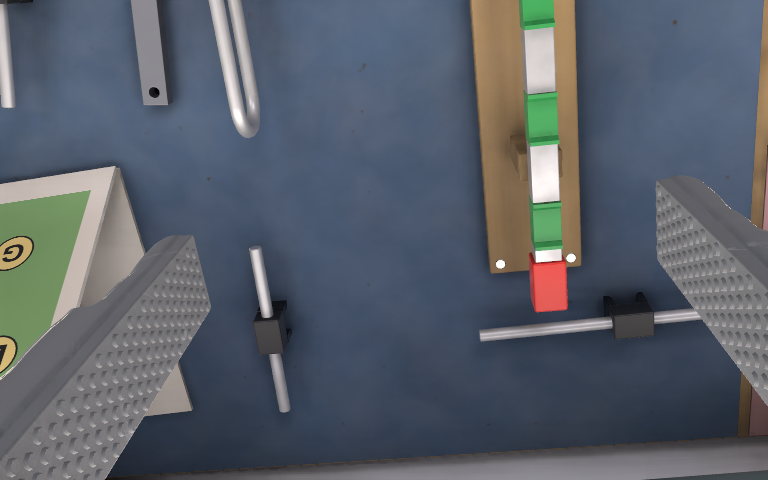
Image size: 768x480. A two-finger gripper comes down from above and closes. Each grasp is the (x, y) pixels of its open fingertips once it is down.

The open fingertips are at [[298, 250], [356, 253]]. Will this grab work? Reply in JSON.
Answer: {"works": false, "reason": "misses"}

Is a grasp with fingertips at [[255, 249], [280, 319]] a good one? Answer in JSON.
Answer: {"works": false, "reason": "too_narrow"}

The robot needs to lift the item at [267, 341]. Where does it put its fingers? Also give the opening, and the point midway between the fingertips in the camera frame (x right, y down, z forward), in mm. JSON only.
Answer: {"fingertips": [[248, 291], [290, 288]], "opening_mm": 30, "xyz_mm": [-79, 34, 506]}

